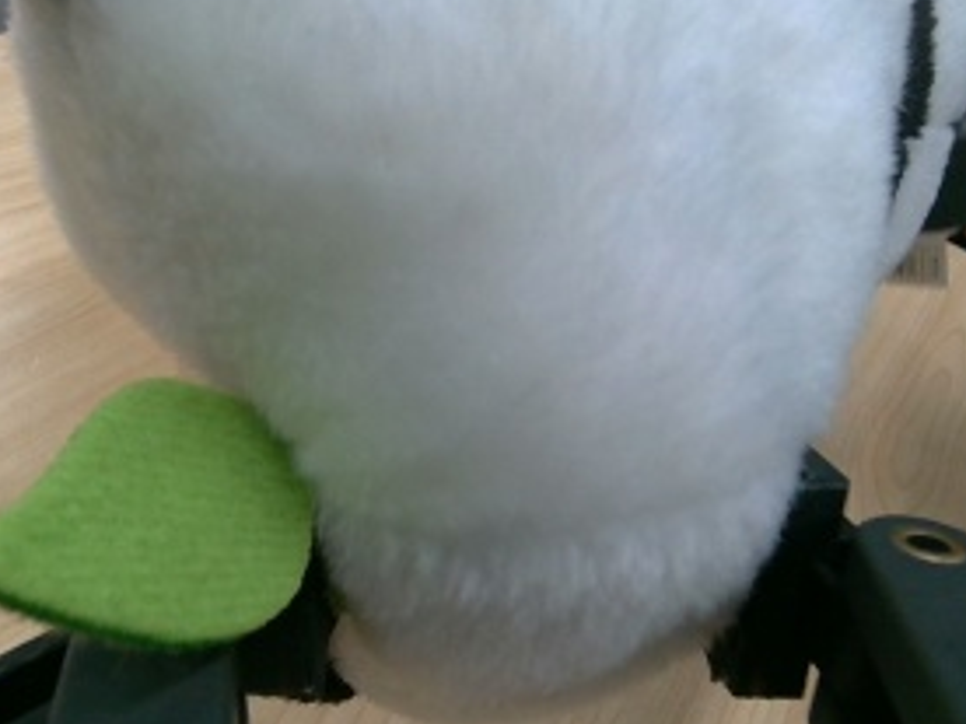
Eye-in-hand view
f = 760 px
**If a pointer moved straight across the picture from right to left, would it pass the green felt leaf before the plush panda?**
no

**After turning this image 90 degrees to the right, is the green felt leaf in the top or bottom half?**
top

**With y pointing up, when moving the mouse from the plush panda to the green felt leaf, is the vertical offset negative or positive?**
negative

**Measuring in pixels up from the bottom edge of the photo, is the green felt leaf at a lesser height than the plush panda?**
yes

